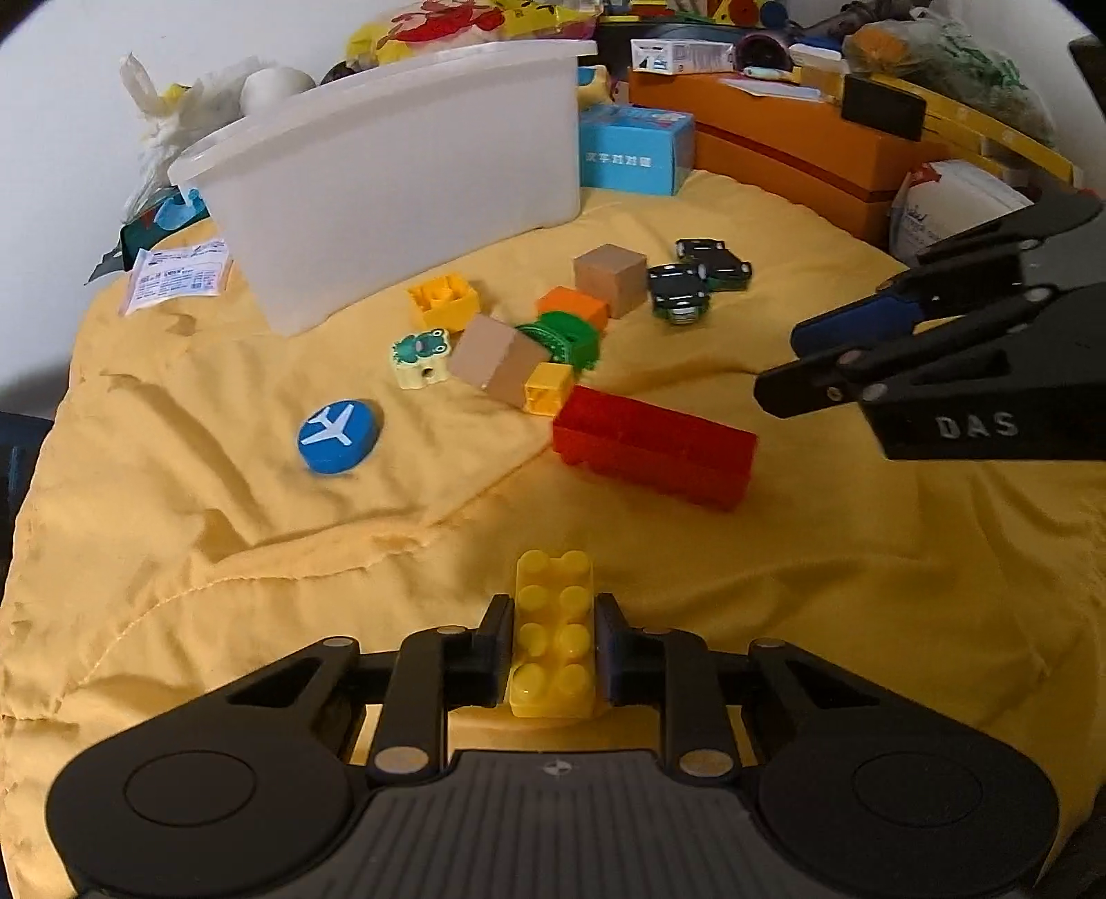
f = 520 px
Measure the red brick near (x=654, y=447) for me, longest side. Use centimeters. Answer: Approximately 7.4 centimeters.
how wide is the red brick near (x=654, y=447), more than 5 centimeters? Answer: Nope.
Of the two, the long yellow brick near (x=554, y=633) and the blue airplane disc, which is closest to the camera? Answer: The long yellow brick.
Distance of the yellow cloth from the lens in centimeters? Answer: Approximately 18.6 centimeters.
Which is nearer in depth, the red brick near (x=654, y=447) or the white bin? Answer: The red brick.
